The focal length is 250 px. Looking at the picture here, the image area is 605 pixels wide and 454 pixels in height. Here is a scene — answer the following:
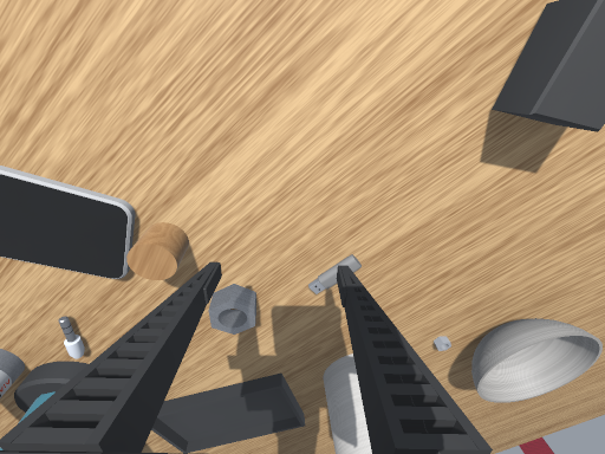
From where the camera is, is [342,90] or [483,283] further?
[483,283]

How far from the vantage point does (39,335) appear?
234 millimetres

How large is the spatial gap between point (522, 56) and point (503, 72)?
0.011 metres

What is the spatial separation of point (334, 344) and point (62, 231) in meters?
0.269

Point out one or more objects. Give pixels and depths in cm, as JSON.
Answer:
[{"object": "block", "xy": [561, 69], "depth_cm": 13.0}, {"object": "phone", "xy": [64, 225], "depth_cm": 17.2}, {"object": "nut", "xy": [233, 317], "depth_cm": 23.4}, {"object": "tray", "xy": [229, 414], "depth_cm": 33.9}, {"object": "cylinder", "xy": [158, 252], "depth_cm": 16.7}, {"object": "plug", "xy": [330, 274], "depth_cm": 21.9}]

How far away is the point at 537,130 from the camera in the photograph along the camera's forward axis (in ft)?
0.588

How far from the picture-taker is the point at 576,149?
0.190m

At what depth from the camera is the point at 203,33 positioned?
0.133 meters

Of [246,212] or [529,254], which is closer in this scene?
[246,212]

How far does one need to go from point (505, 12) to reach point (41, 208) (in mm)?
308

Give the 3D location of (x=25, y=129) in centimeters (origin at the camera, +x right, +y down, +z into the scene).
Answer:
(-16.4, -5.8, 14.8)

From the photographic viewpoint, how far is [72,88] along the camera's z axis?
140 mm

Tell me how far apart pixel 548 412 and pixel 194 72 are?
2.411 ft

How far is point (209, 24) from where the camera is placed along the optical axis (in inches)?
5.19

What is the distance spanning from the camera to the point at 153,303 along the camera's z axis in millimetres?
227

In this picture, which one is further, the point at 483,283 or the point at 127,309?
the point at 483,283

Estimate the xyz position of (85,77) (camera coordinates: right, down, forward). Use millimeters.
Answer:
(-120, -83, 138)

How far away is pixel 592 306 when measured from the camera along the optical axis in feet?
0.979
